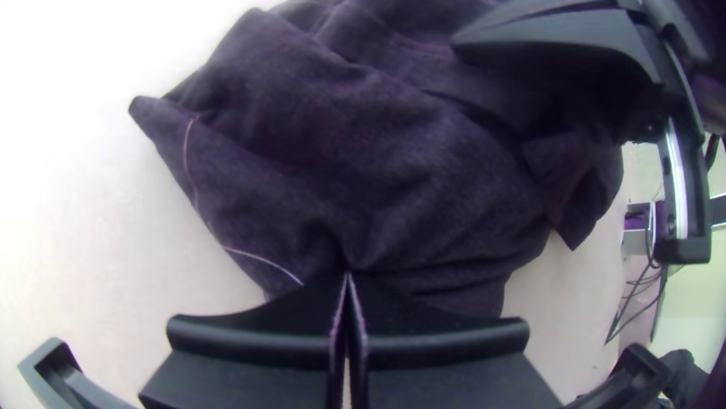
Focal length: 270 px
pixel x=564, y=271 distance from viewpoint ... 18cm
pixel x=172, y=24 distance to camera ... 9cm
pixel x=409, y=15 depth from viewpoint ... 11cm
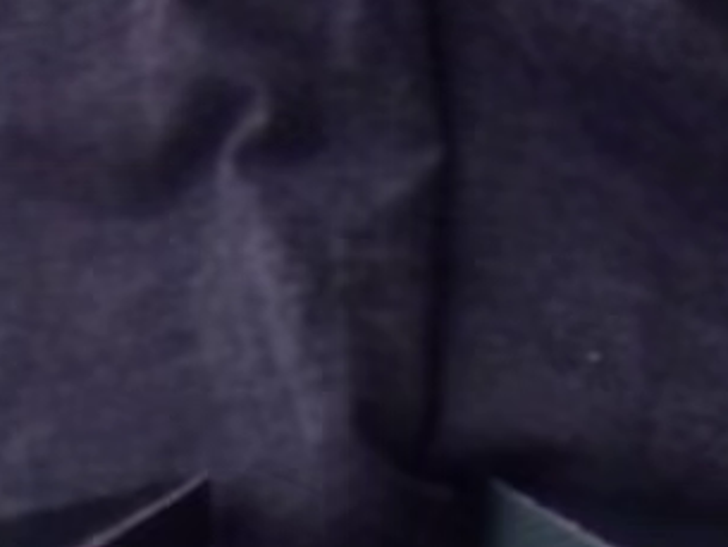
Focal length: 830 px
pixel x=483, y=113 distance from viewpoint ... 11cm
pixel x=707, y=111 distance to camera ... 10cm
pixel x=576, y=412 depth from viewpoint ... 11cm
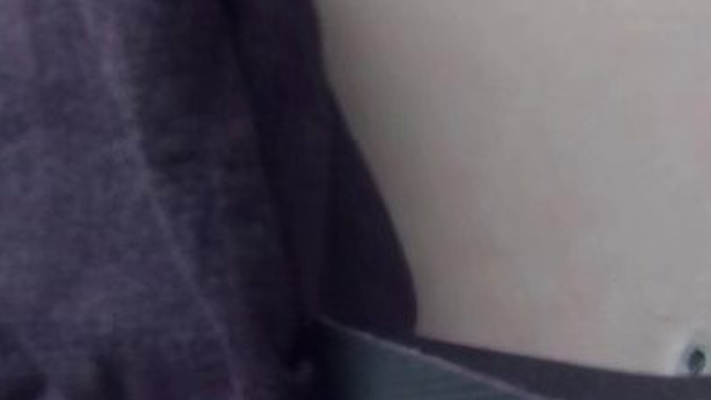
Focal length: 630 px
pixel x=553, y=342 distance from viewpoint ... 19cm
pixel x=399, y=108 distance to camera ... 18cm
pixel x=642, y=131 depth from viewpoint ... 19cm
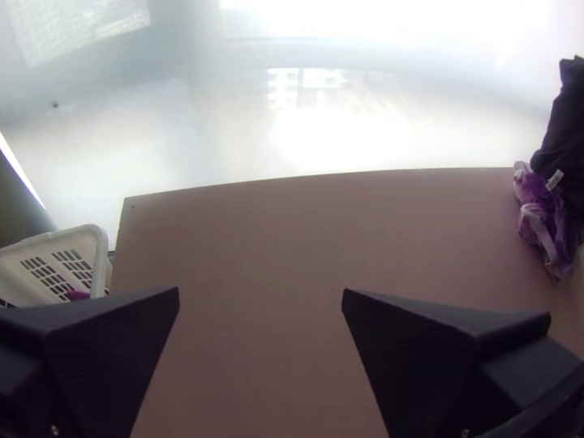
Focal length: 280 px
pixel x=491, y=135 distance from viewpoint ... 71cm
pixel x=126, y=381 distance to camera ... 6cm
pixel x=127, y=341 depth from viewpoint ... 6cm
